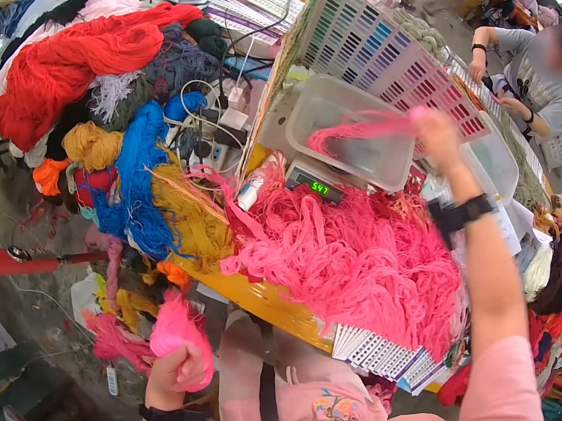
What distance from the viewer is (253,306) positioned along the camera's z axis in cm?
58.4

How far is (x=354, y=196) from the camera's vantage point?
22.70 inches

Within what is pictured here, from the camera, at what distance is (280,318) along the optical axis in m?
0.598

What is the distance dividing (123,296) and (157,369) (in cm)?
78.6

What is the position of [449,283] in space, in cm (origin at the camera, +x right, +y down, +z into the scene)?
(46.3, 20.3, 58.0)

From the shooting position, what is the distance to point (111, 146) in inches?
17.33

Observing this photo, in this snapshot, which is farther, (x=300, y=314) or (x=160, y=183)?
(x=300, y=314)

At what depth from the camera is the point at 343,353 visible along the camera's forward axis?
592 millimetres

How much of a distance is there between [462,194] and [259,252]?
41.6 cm

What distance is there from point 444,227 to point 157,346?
0.417 metres

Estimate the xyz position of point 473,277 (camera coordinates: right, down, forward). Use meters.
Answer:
(0.245, 0.086, 0.254)

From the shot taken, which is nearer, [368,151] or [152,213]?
[152,213]

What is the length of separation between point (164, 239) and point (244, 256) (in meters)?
0.183

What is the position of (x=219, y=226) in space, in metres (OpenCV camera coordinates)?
(-0.130, 0.034, 0.541)

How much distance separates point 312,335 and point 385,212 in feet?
1.180

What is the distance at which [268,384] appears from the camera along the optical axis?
40.7 centimetres

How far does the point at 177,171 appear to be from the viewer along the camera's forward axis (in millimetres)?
519

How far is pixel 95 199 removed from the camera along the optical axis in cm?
48.4

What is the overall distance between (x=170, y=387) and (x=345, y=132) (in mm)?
597

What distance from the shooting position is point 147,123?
0.471m
